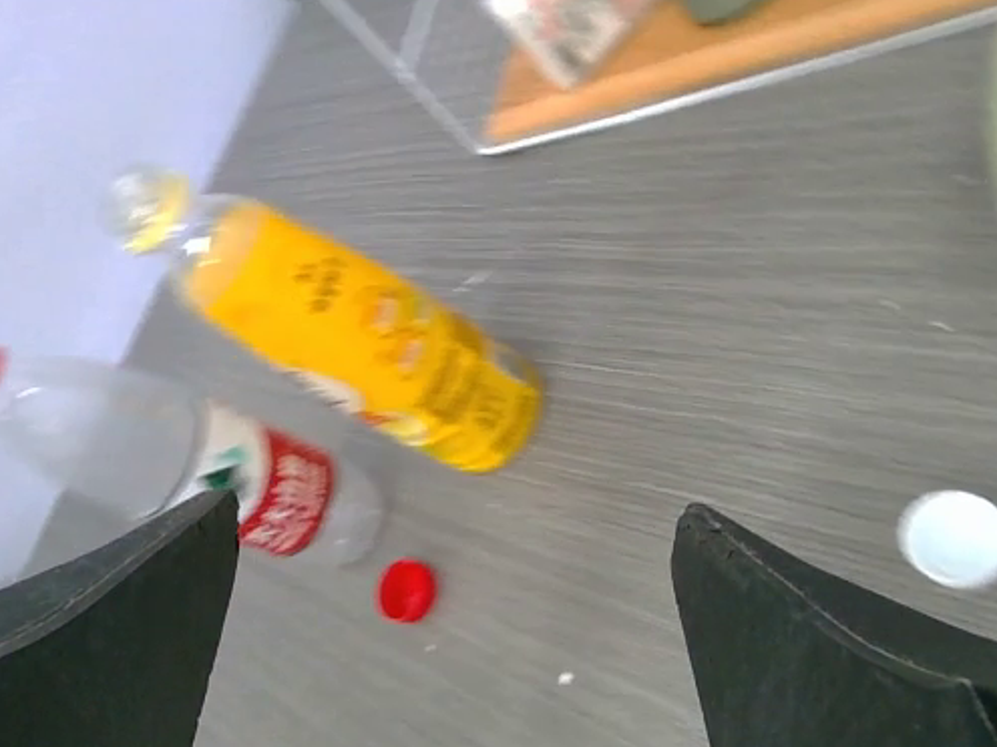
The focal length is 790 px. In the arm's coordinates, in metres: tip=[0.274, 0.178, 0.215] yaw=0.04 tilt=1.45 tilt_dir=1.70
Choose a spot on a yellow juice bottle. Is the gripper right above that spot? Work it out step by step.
Yellow juice bottle: pixel (330, 318)
Going straight down, the gripper lands at: (795, 690)
Offset right in the image ≈ -0.107 m
Offset up in the image ≈ 0.131 m
Image right, in the arm's axes = (cos(yaw), sin(yaw)) = (cos(0.04), sin(0.04)) = (0.999, 0.040)
Image up, in the arm's axes = (-sin(yaw), cos(yaw)) = (-0.040, 0.999)
Move = offset right · image right + offset up · image up = -0.107 · (0.999, 0.040) + 0.131 · (-0.040, 0.999) = (-0.112, 0.127) m
Target = tip + move = (0.274, 0.178) + (-0.112, 0.127) = (0.162, 0.305) m
Distance to move = √((-0.112)² + 0.127²) = 0.169 m
Lined up (within 0.02 m)? 0.169 ≥ 0.02, so no
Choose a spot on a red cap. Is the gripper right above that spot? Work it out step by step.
Red cap: pixel (407, 591)
Going straight down, the gripper lands at: (795, 690)
Offset right in the image ≈ -0.179 m
Offset up in the image ≈ 0.071 m
Image right, in the arm's axes = (cos(yaw), sin(yaw)) = (cos(0.04), sin(0.04)) = (0.999, 0.040)
Image up, in the arm's axes = (-sin(yaw), cos(yaw)) = (-0.040, 0.999)
Move = offset right · image right + offset up · image up = -0.179 · (0.999, 0.040) + 0.071 · (-0.040, 0.999) = (-0.182, 0.064) m
Target = tip + move = (0.274, 0.178) + (-0.182, 0.064) = (0.092, 0.242) m
Distance to move = √((-0.182)² + 0.064²) = 0.193 m
Lined up (within 0.02 m)? 0.193 ≥ 0.02, so no
